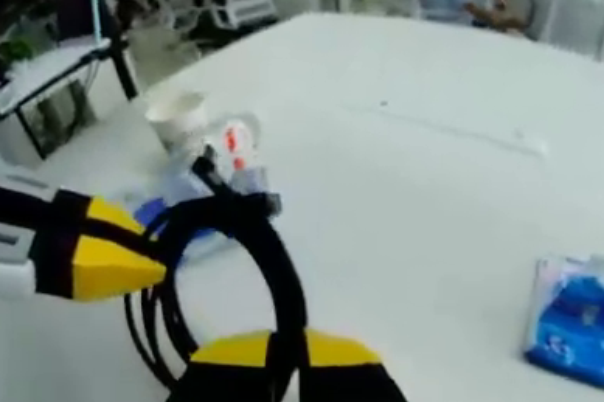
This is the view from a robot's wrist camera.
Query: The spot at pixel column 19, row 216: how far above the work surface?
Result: 5.6 inches
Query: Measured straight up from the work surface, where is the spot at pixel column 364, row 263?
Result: 0.0 inches
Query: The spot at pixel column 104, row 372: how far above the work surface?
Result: 0.0 inches
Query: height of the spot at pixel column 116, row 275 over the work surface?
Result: 4.7 inches
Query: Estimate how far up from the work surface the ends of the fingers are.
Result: 3.7 inches
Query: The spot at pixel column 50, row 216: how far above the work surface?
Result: 5.3 inches
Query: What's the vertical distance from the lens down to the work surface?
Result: 8.7 inches
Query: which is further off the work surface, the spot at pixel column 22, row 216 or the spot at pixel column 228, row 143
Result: the spot at pixel column 22, row 216
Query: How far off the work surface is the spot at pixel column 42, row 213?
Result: 5.4 inches
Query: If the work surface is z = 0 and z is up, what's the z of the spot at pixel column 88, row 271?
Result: 5.0 inches
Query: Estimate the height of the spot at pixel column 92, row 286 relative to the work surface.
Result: 4.8 inches
